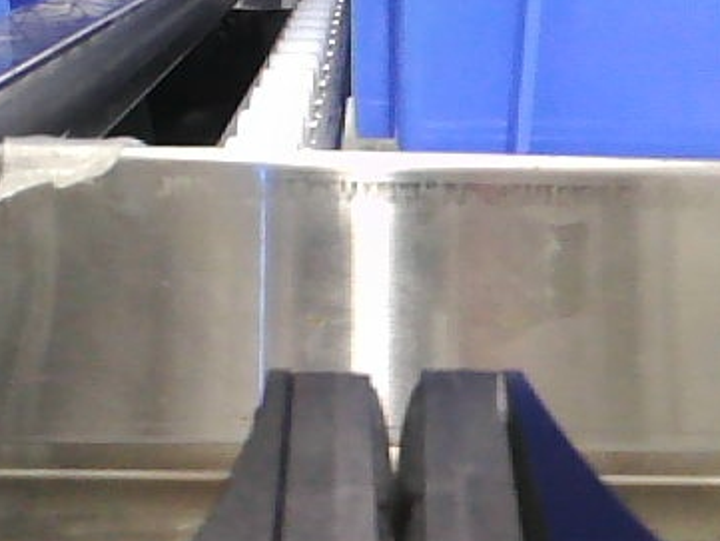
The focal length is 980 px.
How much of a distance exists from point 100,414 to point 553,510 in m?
0.159

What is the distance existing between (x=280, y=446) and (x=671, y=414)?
152 mm

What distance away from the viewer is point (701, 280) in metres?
0.224

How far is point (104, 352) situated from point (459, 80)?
0.339 feet

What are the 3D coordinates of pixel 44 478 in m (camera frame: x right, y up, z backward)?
(-0.072, -0.047, -0.239)

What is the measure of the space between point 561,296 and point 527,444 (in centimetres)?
12.9

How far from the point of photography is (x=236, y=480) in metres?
0.096

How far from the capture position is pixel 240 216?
0.716 feet

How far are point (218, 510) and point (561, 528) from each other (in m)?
0.030

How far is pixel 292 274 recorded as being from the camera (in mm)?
223

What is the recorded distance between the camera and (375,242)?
8.81 inches

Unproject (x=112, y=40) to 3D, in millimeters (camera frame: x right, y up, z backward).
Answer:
(-100, 94, -406)

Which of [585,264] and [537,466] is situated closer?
[537,466]

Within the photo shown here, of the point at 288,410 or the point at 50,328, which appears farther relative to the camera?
the point at 50,328

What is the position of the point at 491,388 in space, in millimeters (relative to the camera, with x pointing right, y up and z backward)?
(14, -12, -107)

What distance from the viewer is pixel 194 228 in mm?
218

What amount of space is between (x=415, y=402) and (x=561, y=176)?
12.7 cm

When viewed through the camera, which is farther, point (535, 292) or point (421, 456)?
point (535, 292)

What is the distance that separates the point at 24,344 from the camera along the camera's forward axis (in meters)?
0.224

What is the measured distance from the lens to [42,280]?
0.721 feet

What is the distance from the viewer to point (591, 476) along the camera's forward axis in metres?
0.095
